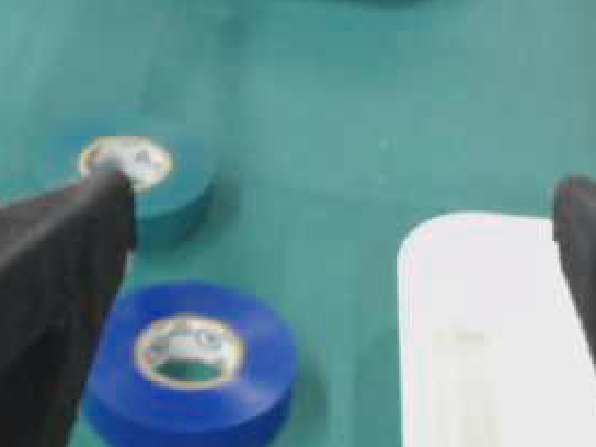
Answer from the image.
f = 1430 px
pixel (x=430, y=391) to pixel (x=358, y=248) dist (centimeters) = 14
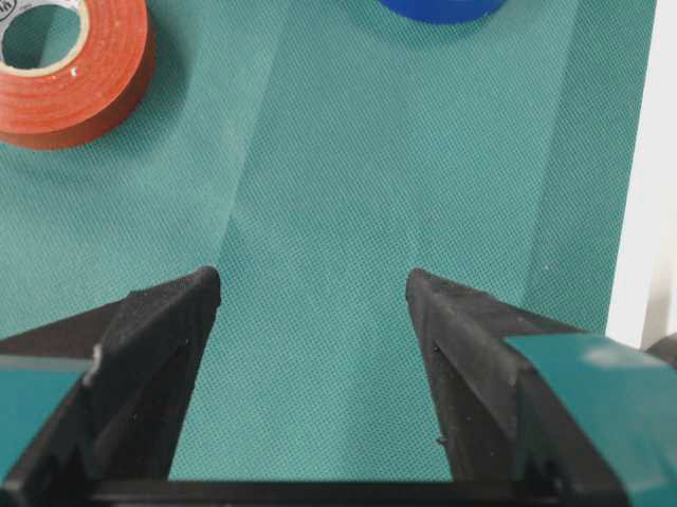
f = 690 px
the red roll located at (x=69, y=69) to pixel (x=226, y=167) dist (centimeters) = 6
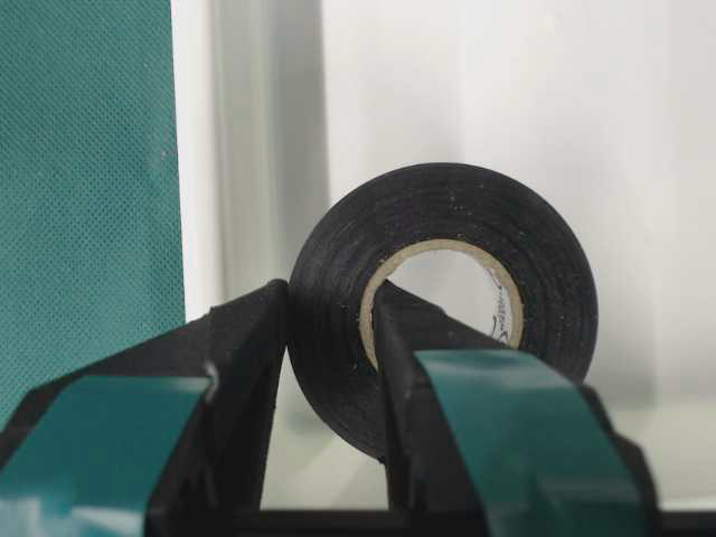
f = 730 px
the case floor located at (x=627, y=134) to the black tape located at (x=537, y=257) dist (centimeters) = 9
